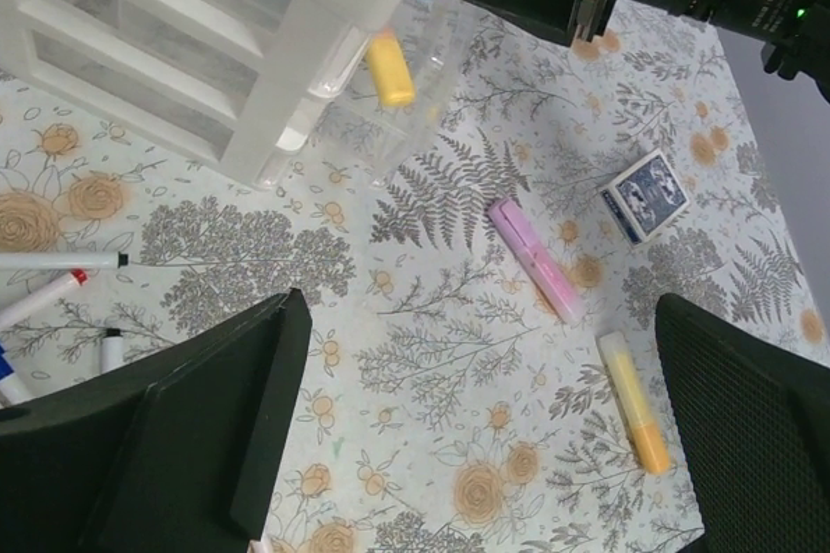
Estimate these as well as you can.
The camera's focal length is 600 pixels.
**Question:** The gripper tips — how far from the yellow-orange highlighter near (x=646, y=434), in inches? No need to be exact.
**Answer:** Looks like 16 inches.

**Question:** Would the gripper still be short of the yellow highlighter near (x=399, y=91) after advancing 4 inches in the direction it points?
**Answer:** Yep.

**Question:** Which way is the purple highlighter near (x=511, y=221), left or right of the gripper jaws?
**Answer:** Right, no doubt.

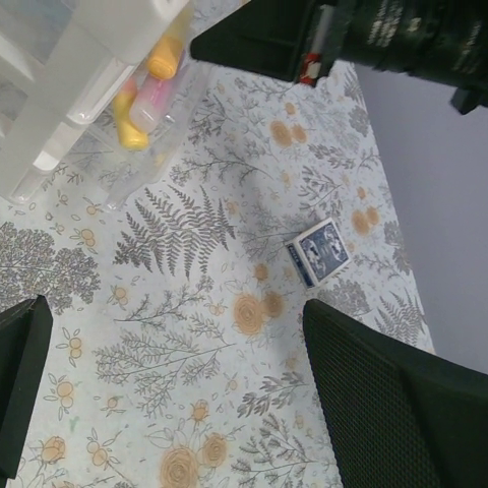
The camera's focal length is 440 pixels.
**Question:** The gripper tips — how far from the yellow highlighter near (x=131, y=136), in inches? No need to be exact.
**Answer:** Looks like 8 inches.

